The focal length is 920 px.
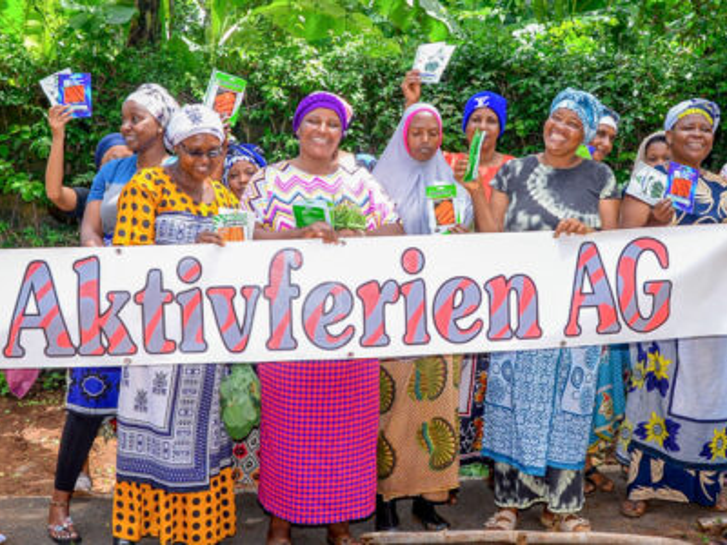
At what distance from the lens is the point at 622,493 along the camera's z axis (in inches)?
207

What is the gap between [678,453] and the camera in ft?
15.8

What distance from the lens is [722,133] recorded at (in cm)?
701

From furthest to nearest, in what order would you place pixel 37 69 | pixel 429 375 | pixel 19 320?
pixel 37 69 → pixel 429 375 → pixel 19 320

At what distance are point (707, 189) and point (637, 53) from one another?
3316 millimetres

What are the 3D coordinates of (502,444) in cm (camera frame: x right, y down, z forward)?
(68, 84, 451)

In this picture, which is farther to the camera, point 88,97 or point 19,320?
point 88,97

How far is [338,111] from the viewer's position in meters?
4.12

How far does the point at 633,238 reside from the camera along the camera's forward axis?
413 cm

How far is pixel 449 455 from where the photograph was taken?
14.8 ft

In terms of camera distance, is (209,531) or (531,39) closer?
(209,531)

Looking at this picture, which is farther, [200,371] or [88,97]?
[88,97]

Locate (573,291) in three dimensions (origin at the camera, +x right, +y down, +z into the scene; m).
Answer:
(0.92, 0.08, 4.05)

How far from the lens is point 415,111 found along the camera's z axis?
453cm

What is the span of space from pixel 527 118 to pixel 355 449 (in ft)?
12.8

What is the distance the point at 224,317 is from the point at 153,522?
100 centimetres

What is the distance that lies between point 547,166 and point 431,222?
0.69 m

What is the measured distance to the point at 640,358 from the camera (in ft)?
16.1

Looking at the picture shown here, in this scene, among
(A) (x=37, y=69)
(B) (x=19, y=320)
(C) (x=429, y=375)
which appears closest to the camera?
(B) (x=19, y=320)

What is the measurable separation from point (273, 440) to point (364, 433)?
41cm

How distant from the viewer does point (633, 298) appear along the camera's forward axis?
410 cm

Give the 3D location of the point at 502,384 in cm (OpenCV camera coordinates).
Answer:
(67, 54, 448)

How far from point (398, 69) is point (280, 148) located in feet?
3.59
